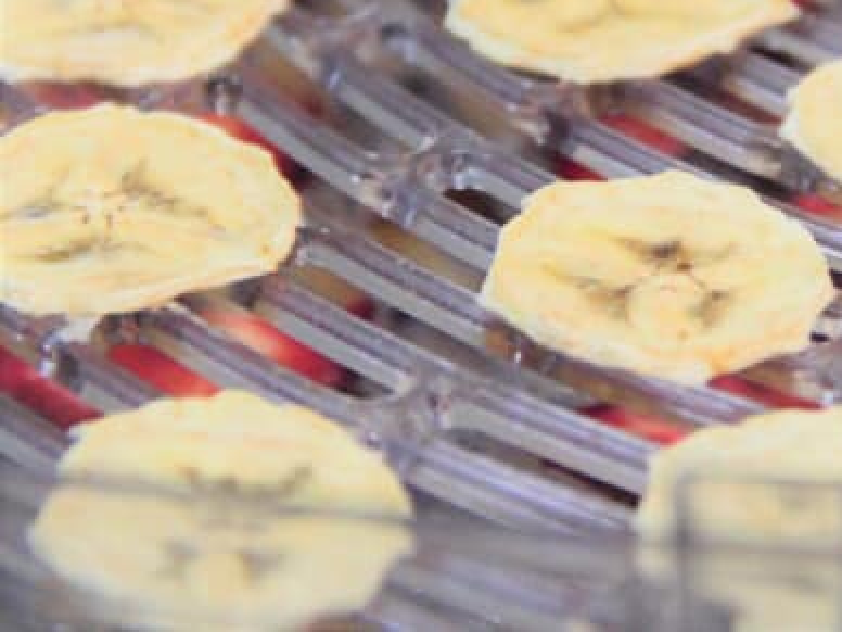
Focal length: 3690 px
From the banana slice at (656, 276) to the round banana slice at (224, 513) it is 57 mm.
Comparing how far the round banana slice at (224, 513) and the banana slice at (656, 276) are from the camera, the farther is the banana slice.
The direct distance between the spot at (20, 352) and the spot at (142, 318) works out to 11 mm.
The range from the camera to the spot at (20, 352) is 326 mm.
